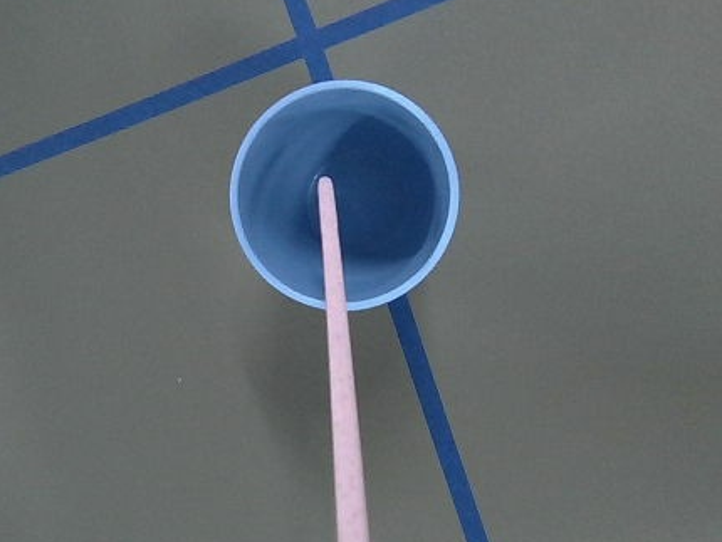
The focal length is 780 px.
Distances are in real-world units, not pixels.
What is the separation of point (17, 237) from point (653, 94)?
313 mm

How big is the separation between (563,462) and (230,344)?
0.557 feet

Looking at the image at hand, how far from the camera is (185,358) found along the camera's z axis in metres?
0.39

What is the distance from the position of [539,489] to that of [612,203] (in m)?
0.14

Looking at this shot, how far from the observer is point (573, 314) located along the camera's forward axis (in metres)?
0.37

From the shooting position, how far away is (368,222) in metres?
0.37

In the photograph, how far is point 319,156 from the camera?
34.6cm

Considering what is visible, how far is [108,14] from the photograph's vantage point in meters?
0.37

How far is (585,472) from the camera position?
0.38 m

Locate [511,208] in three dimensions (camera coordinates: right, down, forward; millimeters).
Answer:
(69, -29, 369)

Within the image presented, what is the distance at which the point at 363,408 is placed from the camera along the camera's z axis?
0.38 metres

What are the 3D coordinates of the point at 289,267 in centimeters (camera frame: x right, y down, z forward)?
(-2.8, -0.1, 30.0)

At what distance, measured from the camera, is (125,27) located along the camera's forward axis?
373 mm

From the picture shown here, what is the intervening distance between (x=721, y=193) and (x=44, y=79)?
32.4cm

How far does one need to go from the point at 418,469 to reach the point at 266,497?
0.257 ft

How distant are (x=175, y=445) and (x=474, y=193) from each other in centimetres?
19.4

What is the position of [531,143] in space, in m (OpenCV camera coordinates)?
(0.078, -0.058, 0.366)

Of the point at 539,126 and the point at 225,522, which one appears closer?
the point at 539,126

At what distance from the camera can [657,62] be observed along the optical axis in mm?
360
